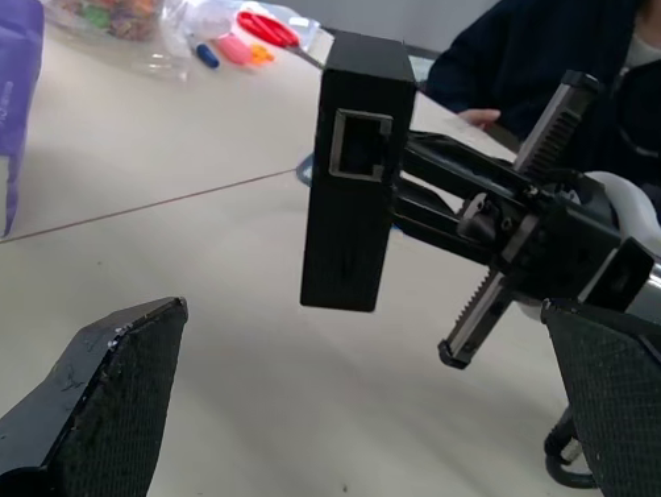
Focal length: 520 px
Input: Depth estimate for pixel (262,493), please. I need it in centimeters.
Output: 19.7 cm
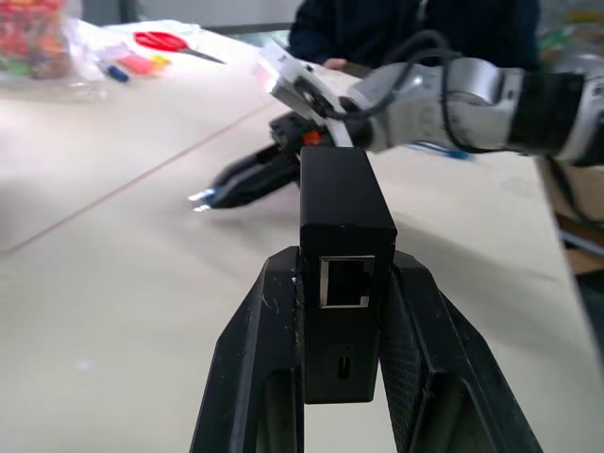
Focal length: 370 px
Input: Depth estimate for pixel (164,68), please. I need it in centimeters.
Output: 55.0 cm
